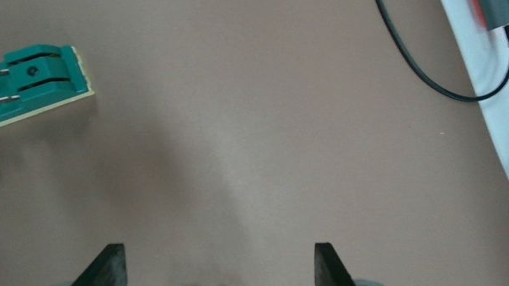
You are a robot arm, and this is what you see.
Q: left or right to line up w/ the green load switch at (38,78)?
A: left
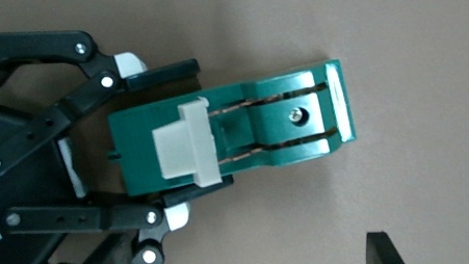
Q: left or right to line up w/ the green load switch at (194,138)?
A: left
